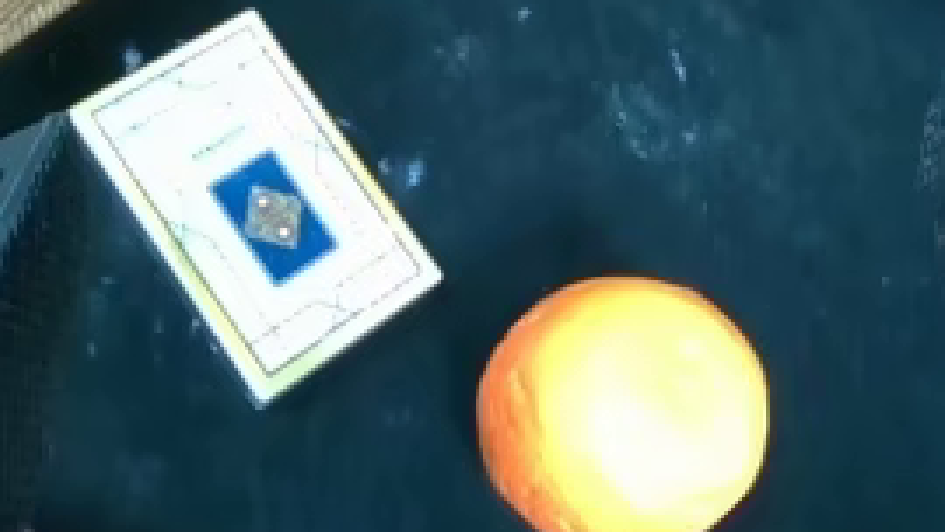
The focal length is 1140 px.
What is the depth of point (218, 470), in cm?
30.1
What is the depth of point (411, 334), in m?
0.32
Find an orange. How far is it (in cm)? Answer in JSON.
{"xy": [624, 386], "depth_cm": 26.2}
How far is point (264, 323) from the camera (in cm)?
29.9
